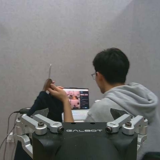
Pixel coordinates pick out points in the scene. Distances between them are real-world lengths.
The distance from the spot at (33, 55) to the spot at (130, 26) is 1.30 metres.
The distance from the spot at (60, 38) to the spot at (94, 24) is 0.46 metres.
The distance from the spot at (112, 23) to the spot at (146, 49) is 0.54 metres.
